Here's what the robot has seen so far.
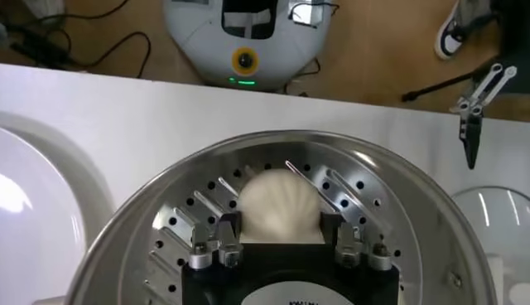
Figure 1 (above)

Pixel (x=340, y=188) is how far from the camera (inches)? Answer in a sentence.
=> Its depth is about 10.0 inches.
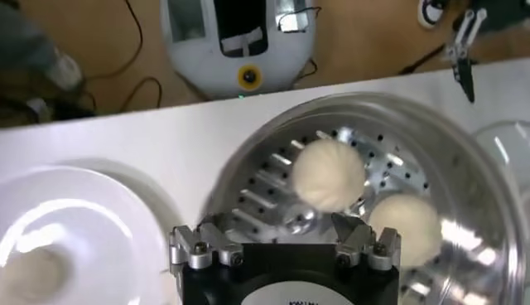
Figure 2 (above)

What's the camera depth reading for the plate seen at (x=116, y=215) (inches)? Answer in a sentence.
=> It's 16.4 inches away.
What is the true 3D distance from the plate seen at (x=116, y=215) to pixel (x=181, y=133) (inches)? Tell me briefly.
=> Approximately 6.3 inches.
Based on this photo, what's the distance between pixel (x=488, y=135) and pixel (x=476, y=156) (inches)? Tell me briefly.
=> 12.6 inches
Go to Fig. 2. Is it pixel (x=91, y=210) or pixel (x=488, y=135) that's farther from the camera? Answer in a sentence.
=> That's pixel (x=488, y=135).
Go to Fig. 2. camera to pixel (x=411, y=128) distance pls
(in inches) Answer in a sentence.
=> It's about 11.6 inches away.
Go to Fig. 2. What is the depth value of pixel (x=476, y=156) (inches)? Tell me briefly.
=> 9.7 inches, roughly.
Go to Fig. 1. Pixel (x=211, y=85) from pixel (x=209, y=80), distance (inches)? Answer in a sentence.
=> The distance is about 1.1 inches.
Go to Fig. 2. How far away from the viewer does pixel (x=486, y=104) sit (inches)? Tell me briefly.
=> Roughly 19.2 inches.
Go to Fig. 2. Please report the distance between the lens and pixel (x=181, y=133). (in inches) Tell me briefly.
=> Approximately 17.3 inches.
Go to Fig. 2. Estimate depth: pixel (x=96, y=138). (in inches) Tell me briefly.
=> Somewhere near 16.8 inches.
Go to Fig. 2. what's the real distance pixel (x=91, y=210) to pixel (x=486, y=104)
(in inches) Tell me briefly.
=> roughly 27.5 inches
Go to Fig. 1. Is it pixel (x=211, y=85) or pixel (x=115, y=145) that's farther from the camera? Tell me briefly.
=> Farther: pixel (x=211, y=85)
